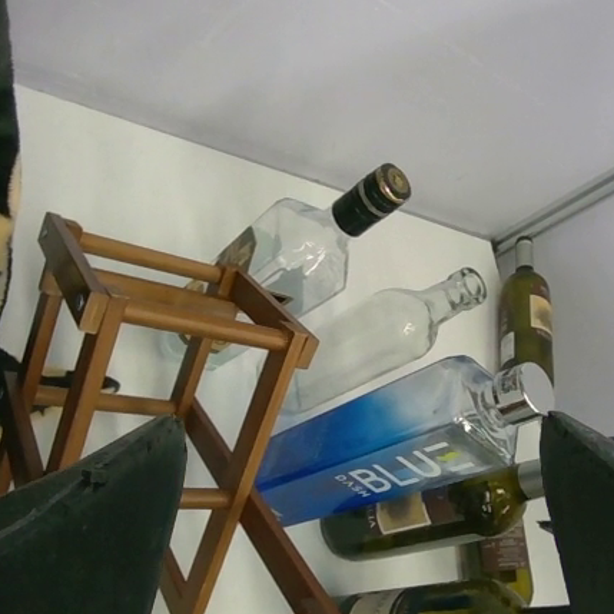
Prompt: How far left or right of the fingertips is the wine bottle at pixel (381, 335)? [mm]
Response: right 15

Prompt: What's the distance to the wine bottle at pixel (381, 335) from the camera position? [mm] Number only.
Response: 496

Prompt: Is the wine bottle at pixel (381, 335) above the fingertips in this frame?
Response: yes

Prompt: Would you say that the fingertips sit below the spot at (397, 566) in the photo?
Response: no

